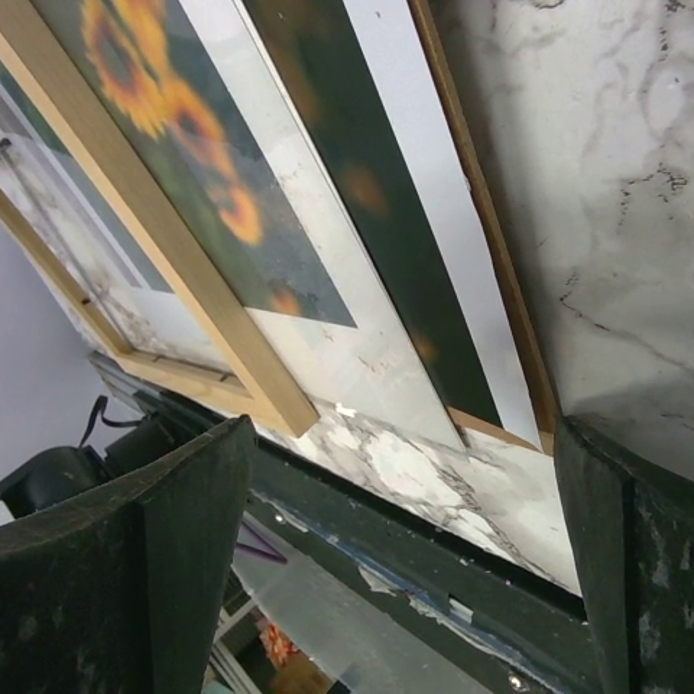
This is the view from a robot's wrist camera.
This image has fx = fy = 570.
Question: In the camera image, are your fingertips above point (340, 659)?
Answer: yes

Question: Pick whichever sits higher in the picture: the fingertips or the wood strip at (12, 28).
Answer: the wood strip at (12, 28)

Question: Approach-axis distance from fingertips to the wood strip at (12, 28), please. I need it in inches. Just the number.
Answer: 5.0

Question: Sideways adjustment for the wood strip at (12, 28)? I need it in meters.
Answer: left: 0.134

